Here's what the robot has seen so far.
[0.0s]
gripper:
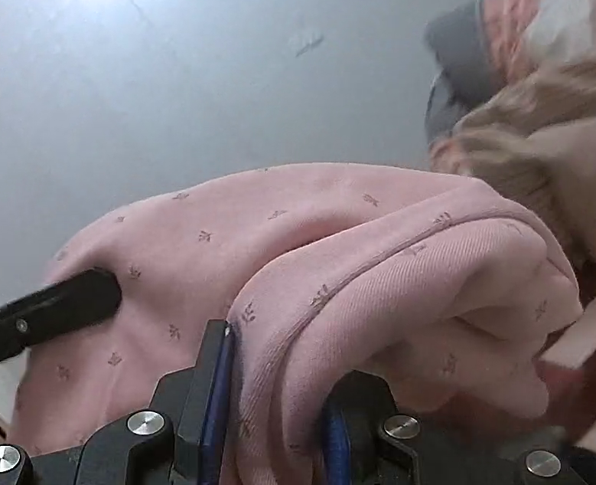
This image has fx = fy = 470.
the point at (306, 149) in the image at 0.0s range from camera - 2.21 m
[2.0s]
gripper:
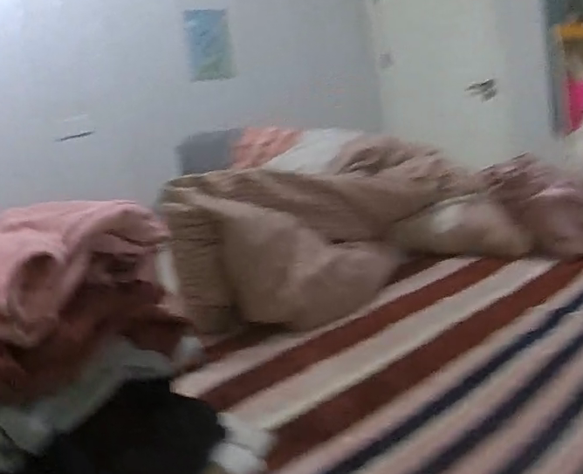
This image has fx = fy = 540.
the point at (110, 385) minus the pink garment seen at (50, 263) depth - 0.08 m
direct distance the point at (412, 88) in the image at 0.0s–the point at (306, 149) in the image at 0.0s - 0.66 m
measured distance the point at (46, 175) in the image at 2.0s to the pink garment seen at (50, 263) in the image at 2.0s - 2.16 m
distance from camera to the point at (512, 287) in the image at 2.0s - 0.95 m
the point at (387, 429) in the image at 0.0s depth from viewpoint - 0.08 m
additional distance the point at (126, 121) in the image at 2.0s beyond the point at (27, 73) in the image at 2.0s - 0.36 m
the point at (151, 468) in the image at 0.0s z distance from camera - 0.07 m
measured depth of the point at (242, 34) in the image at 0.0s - 2.06 m
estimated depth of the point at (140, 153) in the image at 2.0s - 2.63 m
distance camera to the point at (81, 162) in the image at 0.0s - 1.97 m
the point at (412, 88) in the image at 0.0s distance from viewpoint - 2.30 m
